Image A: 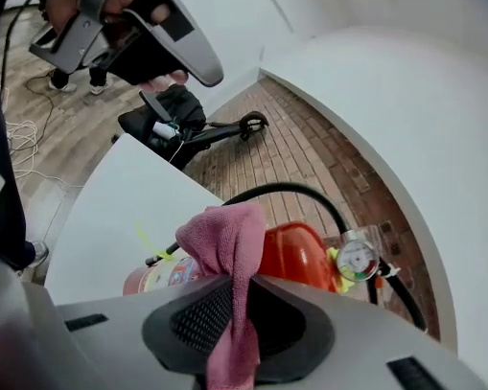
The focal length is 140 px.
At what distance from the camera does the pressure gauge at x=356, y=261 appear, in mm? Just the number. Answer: 99
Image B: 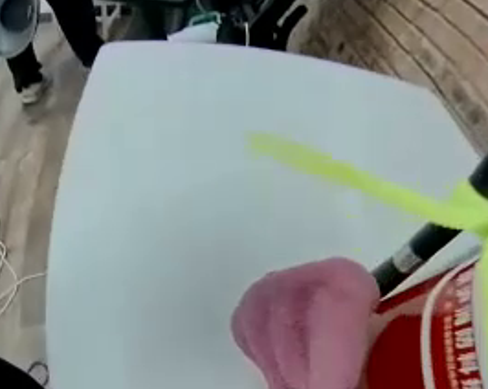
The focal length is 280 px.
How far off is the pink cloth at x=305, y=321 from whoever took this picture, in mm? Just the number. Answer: 98
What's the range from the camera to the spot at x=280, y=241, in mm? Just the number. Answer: 225
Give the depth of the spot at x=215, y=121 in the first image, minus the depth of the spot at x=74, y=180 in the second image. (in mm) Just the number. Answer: 1560
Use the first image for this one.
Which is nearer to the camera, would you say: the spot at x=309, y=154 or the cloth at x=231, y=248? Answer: cloth at x=231, y=248
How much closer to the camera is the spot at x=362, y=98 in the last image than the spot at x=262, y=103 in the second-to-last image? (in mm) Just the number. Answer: 908
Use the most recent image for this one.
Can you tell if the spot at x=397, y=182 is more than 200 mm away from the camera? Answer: yes
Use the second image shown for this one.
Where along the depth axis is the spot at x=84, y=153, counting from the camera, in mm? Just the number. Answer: 254
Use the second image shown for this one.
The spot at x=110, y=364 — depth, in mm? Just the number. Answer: 155
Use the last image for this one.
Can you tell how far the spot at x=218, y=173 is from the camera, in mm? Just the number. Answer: 260
